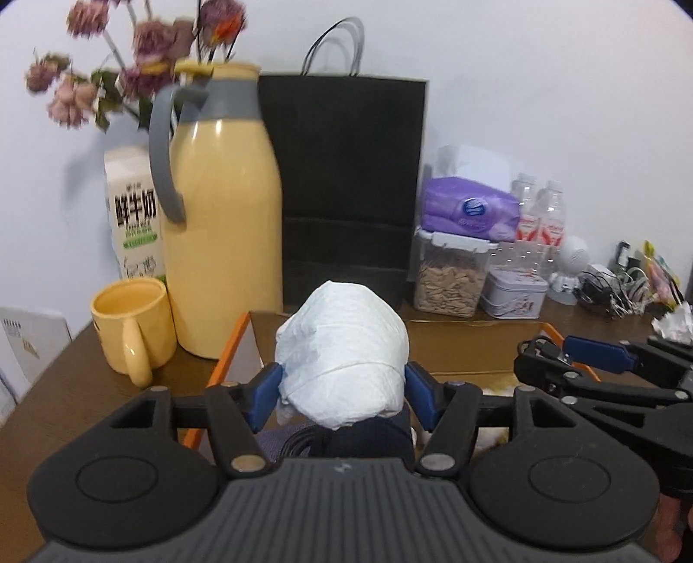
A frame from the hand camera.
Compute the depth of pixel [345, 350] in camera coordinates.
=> 5.0 inches.
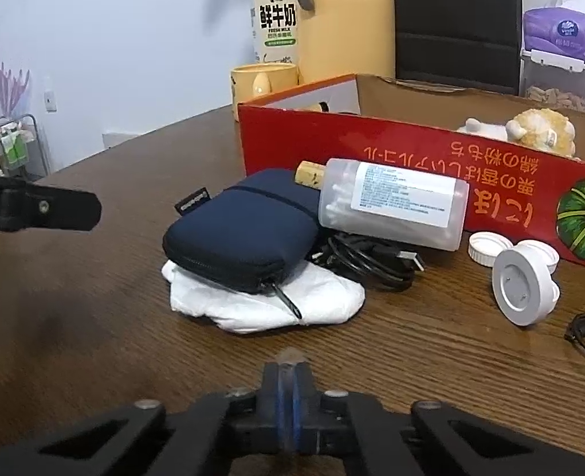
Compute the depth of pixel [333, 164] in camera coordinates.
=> 9.6 inches.
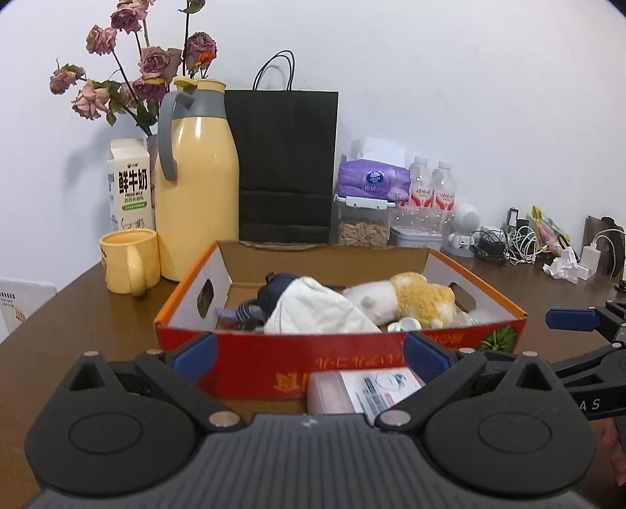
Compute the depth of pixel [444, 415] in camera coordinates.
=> 2.2 inches.
